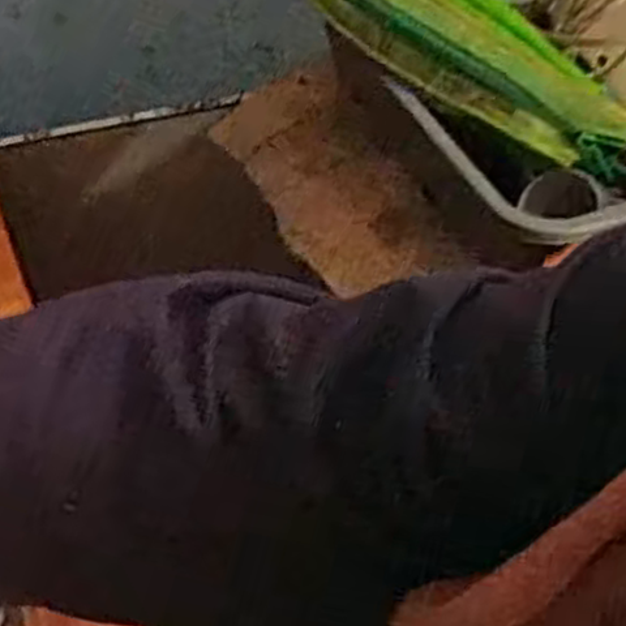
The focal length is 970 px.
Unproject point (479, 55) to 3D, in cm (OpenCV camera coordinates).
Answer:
(8.9, -13.8, 52.6)

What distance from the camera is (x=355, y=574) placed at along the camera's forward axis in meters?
0.309

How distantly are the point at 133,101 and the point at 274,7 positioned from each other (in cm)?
21.3

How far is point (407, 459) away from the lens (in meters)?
0.295

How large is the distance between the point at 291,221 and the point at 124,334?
0.327 metres

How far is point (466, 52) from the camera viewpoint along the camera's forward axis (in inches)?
20.75

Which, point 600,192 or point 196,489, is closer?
point 196,489

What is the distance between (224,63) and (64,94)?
212 millimetres

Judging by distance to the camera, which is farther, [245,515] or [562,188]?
[562,188]

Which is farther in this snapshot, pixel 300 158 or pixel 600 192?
pixel 300 158

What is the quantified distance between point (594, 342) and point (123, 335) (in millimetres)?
137

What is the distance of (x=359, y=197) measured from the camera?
0.613 meters

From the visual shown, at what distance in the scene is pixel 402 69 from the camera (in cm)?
53.7

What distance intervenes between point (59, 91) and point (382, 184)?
2.302ft

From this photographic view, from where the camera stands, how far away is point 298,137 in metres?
0.647

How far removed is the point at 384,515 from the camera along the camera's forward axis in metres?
0.302

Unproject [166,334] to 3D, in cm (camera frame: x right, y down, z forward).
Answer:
(-4.5, 0.7, 29.9)

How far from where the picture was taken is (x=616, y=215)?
49.5cm

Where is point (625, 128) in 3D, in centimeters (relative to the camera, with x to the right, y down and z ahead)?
(16.6, -9.8, 52.9)

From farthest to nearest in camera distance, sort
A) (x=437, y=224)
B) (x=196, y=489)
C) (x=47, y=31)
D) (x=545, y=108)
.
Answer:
(x=47, y=31), (x=437, y=224), (x=545, y=108), (x=196, y=489)

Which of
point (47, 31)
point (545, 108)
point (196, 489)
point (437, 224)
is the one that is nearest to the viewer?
point (196, 489)

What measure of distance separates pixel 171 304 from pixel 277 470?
0.203 ft

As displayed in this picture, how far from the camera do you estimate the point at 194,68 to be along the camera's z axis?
1.238m
